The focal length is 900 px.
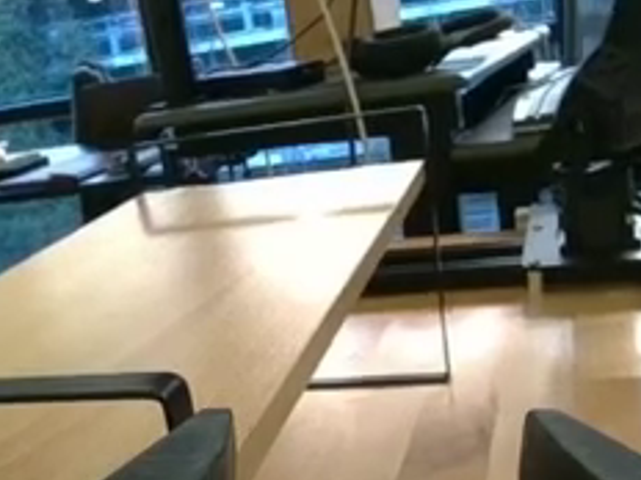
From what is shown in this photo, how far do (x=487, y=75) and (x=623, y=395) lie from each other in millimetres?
758

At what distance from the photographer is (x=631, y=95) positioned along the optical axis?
2.189 ft

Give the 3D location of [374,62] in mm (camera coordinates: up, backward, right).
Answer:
(242, -1247, 73)

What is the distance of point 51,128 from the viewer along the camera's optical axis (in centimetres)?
328.5

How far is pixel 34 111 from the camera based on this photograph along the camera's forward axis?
3283mm

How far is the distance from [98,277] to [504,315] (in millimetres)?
369

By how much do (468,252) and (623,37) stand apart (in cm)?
23.7

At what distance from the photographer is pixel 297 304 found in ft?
1.120

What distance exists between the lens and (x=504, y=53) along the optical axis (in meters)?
1.310

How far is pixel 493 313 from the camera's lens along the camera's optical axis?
0.699 m

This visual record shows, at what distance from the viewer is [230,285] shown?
380 millimetres

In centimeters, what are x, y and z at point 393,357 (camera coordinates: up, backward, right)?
(-8.6, -65.1, 5.3)

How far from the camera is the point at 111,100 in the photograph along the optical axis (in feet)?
4.665

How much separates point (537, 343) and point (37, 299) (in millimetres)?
367

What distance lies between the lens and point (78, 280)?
42.4cm

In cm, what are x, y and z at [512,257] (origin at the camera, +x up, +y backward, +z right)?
(-1.7, -78.0, 16.6)

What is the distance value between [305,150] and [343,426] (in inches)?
25.04
